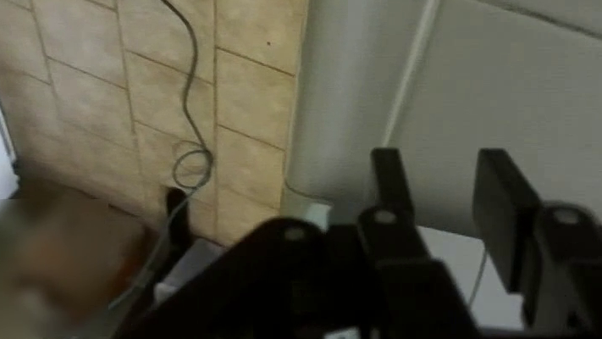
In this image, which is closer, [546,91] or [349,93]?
[546,91]

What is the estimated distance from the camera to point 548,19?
0.223 meters

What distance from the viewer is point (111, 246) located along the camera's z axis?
2.560m

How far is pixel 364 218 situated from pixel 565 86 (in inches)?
6.01

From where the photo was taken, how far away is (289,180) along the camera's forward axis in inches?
14.01

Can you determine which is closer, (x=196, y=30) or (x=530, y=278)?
(x=530, y=278)

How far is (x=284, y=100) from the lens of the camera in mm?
1772

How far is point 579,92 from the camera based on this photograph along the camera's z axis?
24.2 centimetres

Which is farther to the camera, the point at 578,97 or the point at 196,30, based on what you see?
the point at 196,30

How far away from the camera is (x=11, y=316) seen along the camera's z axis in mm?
2416

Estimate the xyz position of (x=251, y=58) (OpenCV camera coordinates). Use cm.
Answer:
(-13.4, -30.7, 169.8)

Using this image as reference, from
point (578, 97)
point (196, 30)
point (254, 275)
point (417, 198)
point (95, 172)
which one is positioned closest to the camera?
point (254, 275)

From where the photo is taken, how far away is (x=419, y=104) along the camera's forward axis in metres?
0.278

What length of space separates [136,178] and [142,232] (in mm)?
307

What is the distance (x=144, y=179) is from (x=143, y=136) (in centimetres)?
25.4

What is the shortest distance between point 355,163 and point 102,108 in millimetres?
1993

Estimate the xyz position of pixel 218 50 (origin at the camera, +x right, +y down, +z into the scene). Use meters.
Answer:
(-0.232, -0.334, 1.733)

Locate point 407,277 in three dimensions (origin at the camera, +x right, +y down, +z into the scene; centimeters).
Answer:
(1.7, 1.7, 10.1)

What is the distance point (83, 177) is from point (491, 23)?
250.8cm

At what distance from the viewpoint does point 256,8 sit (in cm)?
156.0

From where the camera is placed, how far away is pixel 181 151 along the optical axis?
2.157 m

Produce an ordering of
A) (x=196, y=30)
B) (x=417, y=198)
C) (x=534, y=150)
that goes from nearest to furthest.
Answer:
1. (x=534, y=150)
2. (x=417, y=198)
3. (x=196, y=30)

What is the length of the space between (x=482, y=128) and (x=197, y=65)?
5.287ft
